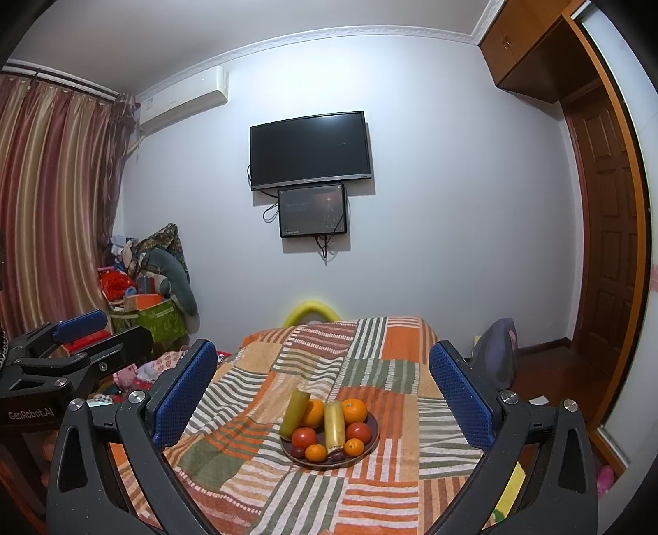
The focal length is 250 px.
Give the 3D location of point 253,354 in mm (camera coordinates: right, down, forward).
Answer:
(-209, 252, 738)

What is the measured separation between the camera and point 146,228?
1.694 metres

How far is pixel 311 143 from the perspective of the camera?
1.365m

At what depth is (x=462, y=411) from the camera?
81mm

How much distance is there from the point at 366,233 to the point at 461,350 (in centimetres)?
102.8

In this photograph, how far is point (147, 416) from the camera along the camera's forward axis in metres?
0.067

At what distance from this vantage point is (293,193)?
1.423 m

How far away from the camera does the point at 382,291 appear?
1.514 metres

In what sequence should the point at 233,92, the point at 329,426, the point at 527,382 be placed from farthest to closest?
1. the point at 233,92
2. the point at 527,382
3. the point at 329,426

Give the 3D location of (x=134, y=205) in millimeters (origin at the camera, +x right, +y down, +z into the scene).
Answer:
(-1602, -572, 1688)

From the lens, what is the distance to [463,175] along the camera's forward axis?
1324 millimetres

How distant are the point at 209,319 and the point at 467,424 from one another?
1.889 metres

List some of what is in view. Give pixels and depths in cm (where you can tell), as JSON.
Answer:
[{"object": "black TV", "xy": [311, 148], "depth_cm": 137.1}, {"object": "striped patchwork blanket", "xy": [370, 497]}, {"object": "dark round plate", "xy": [372, 440], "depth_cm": 38.9}]

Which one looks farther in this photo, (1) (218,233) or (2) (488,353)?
(1) (218,233)

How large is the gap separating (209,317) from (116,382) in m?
0.966

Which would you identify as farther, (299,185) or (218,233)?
(218,233)

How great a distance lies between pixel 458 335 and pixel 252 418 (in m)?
1.453

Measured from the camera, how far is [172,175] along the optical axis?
1.601m
